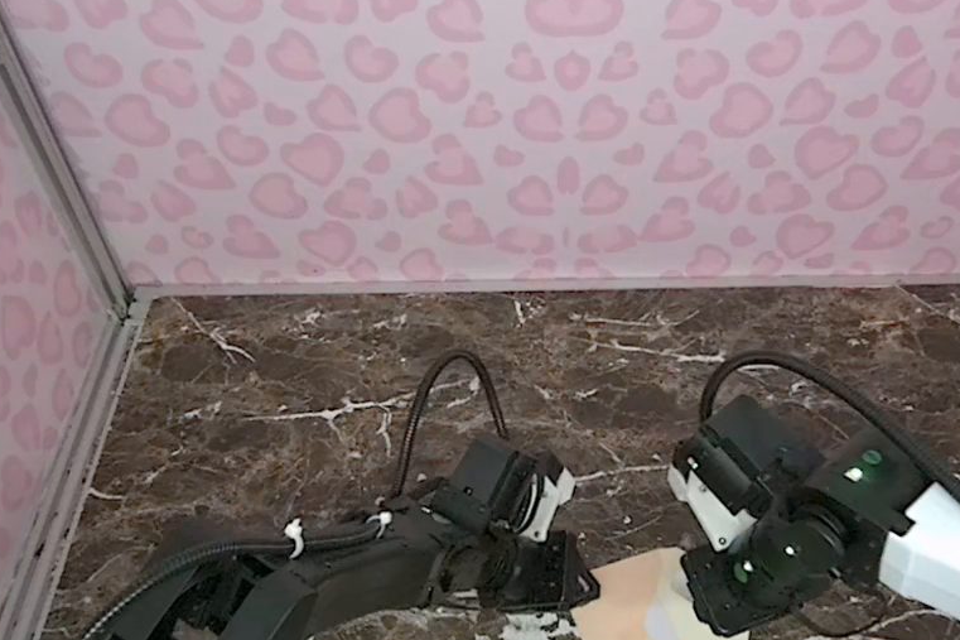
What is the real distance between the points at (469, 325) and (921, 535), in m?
0.750
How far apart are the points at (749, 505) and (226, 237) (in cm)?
82.7
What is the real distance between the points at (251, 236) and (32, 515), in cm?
41.9
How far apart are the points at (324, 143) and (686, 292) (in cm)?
49.6
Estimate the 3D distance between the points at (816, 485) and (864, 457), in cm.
3.5
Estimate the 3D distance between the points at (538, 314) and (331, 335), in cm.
26.3
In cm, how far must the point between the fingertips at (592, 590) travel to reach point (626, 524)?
11.4
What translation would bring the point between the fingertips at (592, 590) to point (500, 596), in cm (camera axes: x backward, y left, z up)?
10.4, 8.7, 1.9
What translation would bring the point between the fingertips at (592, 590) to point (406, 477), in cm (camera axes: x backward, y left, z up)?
13.6, 16.4, 12.5
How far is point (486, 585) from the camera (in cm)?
80.0
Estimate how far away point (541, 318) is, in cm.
120.6
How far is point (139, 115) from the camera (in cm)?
107.4
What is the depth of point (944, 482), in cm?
53.9
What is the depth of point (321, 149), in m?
1.112
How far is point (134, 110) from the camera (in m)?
1.068
